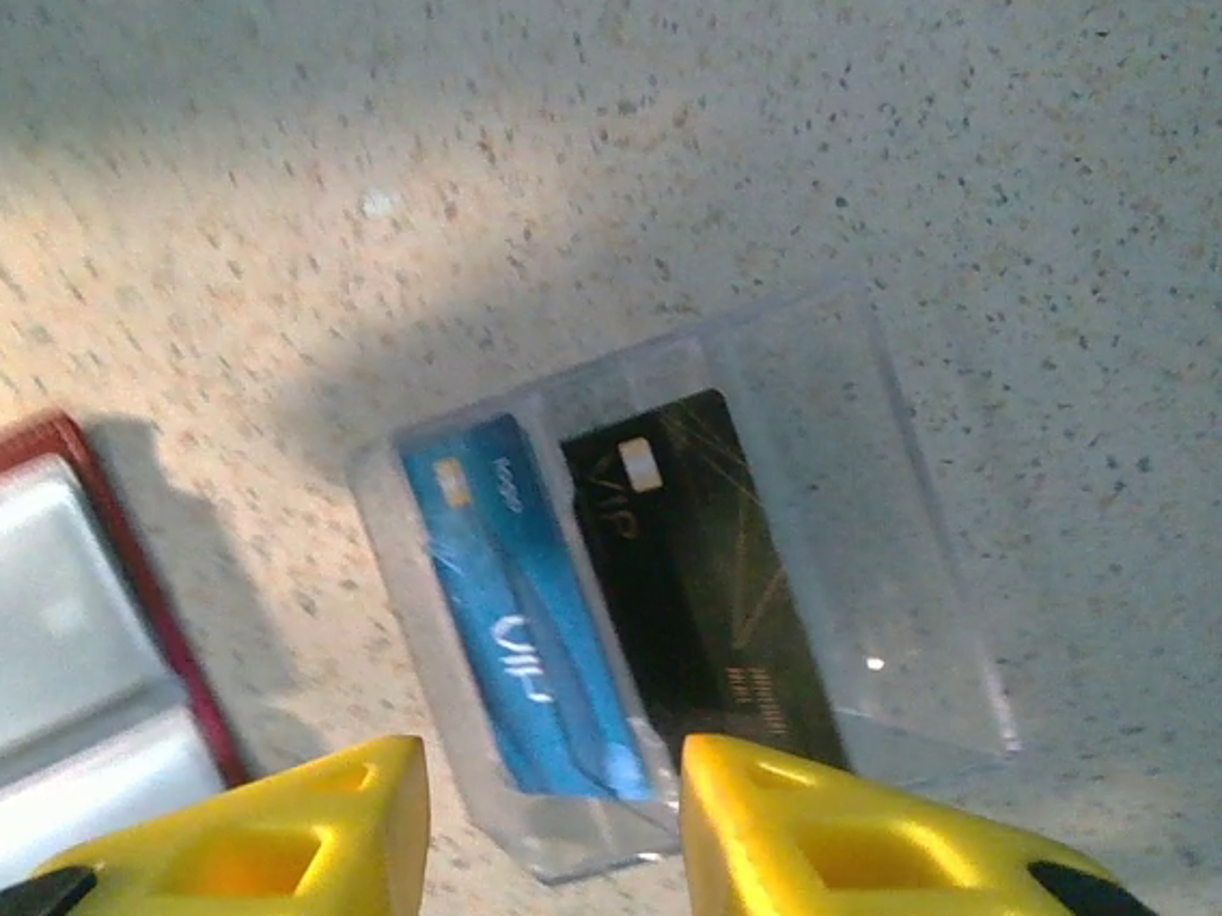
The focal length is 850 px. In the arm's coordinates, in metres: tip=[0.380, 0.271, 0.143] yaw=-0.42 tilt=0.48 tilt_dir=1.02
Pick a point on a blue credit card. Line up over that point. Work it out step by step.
Blue credit card: pixel (503, 563)
Where the gripper would land: (524, 627)
Gap right in the picture ≈ -0.004 m
Gap up in the picture ≈ 0.015 m
Picture right, in the arm's axes = (cos(yaw), sin(yaw)) = (cos(-0.42), sin(-0.42)) = (0.913, -0.408)
Picture up, in the arm's axes = (-sin(yaw), cos(yaw)) = (0.408, 0.913)
Move = gap right × picture right + gap up × picture up = -0.004 × (0.913, -0.408) + 0.015 × (0.408, 0.913) = (0.002, 0.015) m
New position = tip + move = (0.380, 0.271) + (0.002, 0.015) = (0.382, 0.286) m
Length of the move = √(0.002² + 0.015²) = 0.015 m
Lined up to begin with (within 0.02 m)? 0.015 < 0.02, so yes
